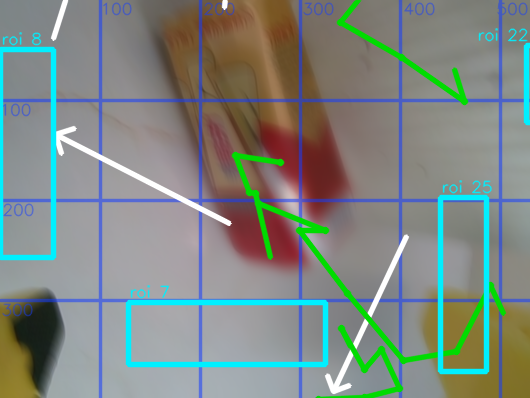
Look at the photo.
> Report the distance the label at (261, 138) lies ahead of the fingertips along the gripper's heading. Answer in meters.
The label at (261, 138) is 0.089 m ahead.
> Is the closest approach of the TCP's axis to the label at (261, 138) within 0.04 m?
yes
